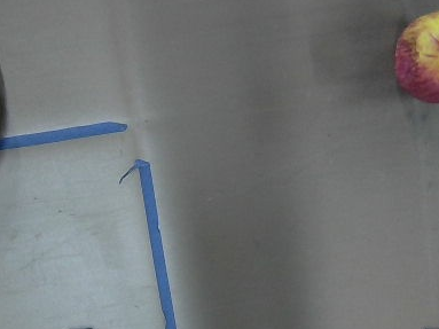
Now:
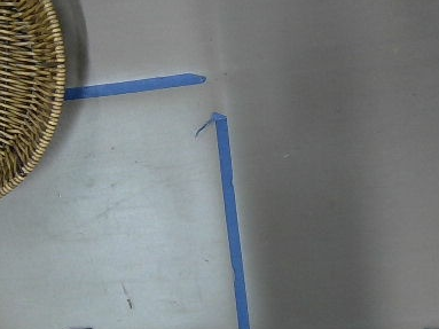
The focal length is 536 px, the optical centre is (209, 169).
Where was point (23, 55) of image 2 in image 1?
out of view
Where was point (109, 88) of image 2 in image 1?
[29, 139]
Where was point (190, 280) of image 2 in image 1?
[121, 327]
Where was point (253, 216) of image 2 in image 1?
[181, 259]
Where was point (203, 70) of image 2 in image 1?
[124, 118]
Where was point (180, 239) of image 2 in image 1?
[108, 286]
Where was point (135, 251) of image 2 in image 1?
[63, 302]
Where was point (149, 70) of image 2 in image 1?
[70, 120]
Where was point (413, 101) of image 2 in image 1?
[328, 141]
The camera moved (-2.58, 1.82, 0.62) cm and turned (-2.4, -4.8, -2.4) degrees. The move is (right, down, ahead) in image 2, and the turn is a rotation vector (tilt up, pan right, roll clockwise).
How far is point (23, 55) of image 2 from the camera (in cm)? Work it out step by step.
In image 1: out of view, so can't triangulate
Estimated depth ≈ 43.5 cm
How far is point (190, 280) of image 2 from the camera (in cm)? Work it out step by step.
In image 1: (121, 327)
Lens distortion: small
Corrected for the turn = (121, 327) rotated by (2.4, 4.8, 2.4) degrees = (161, 299)
Disparity in x = 161 − 190 = -29 px
Pixels from centre = 161 − 209 = -48 px
Depth = (focal length × move right − pixels from centre × move ahead) / disparity = (536 × (-2.58) − (-48) × 0.62) / (-29) = (-1382.88 − (-29.76)) / (-29) = -1353.12 / (-29) = 46.7 cm
